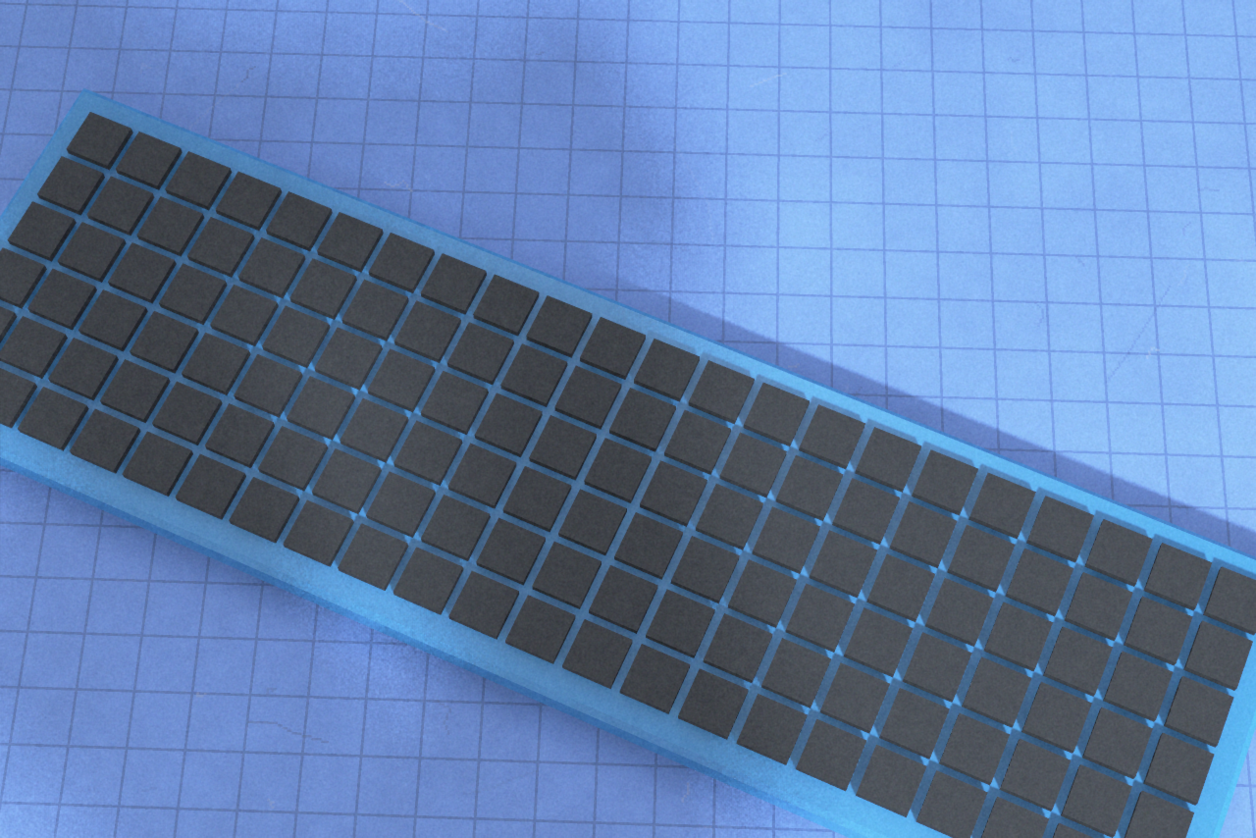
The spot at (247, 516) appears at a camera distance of 63.9 cm.
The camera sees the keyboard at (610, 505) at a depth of 63.9 cm.
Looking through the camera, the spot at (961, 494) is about 64.0 cm away.
